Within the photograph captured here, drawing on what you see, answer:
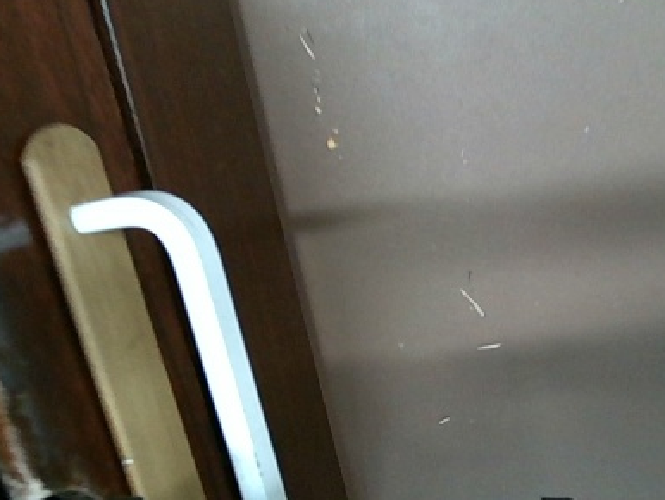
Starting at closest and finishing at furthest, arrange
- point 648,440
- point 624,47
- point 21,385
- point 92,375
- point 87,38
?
point 21,385, point 92,375, point 87,38, point 624,47, point 648,440

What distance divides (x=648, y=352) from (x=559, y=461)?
7.2 centimetres

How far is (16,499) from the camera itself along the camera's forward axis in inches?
6.23

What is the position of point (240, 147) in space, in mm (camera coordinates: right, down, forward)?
(-39, -44, 290)

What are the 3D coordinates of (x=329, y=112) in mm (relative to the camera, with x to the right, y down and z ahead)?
(-1, -63, 311)

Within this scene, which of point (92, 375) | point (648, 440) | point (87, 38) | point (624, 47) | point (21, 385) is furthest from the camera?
point (648, 440)

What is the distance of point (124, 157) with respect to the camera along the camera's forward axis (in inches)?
8.31

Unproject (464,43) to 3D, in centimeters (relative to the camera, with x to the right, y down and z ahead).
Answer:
(5.7, -8.9, 28.7)

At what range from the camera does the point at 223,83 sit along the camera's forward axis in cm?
28.3

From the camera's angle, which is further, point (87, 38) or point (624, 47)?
point (624, 47)

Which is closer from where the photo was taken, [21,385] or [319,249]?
[21,385]

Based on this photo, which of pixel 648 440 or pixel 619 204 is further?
pixel 648 440

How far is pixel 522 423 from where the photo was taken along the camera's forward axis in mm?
327

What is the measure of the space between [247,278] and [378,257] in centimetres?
7.6

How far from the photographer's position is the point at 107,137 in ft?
0.671

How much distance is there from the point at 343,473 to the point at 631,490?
0.489 feet

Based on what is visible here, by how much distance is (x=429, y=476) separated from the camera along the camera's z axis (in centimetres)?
34.8

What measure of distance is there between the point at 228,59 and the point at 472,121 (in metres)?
0.110

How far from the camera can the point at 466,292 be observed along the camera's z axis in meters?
0.317

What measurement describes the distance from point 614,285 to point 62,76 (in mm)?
239

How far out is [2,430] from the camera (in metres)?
0.155

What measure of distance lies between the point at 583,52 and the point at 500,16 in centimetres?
3.8

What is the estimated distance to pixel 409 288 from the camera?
32.3 cm
